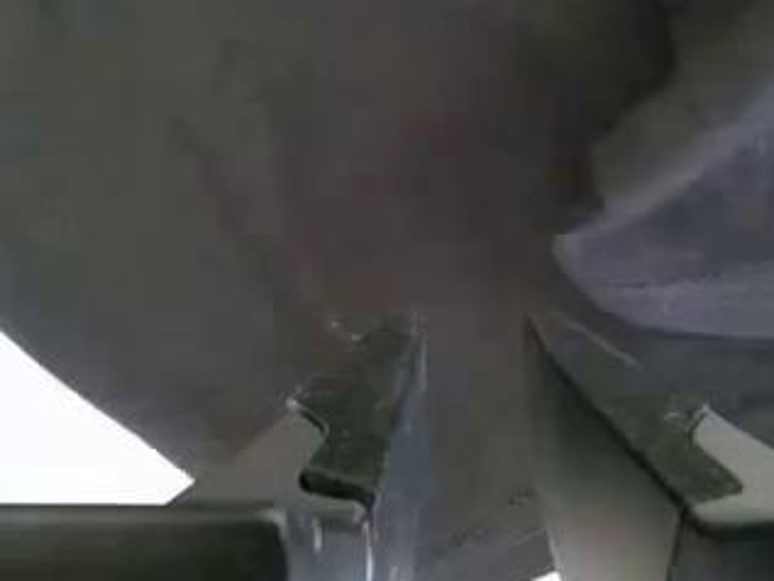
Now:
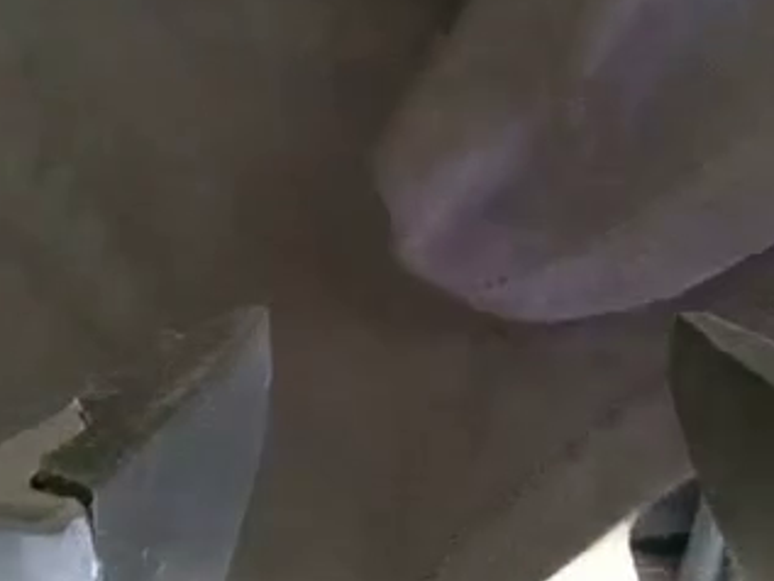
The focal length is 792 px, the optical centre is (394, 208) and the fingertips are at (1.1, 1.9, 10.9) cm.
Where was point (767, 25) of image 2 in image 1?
out of view
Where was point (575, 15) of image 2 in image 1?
out of view
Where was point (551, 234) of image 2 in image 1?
[701, 255]
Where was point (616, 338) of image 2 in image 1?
[714, 358]
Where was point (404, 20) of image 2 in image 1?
[595, 10]
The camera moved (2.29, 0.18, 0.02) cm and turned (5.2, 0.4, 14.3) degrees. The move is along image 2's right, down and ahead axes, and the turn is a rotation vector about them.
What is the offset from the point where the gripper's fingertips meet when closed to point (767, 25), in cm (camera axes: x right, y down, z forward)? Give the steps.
Match in image 1: out of view, so can't triangulate
Depth by eye ≈ 12.6 cm
Right of the camera = (x - centre x) * depth / focal length = (767 - 394) * 12.6 / 792 = 5.9 cm
Down from the camera = (y - centre y) * depth / focal length = (25 - 208) * 12.6 / 792 = -2.9 cm
Offset = (right, down, depth) - fingertips = (5.9, -2.9, 12.6) - (1.1, 1.9, 10.9) = (4.8, -4.8, 1.7) cm
Between the fingers? no
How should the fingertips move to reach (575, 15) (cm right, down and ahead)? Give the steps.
Match in image 1: out of view, so can't triangulate
Depth by eye ≈ 11.9 cm
Right of the camera = (x - centre x) * depth / focal length = (575 - 394) * 11.9 / 792 = 2.7 cm
Down from the camera = (y - centre y) * depth / focal length = (15 - 208) * 11.9 / 792 = -2.9 cm
Offset = (right, down, depth) - fingertips = (2.7, -2.9, 11.9) - (1.1, 1.9, 10.9) = (1.6, -4.8, 1.0) cm
Between the fingers? no
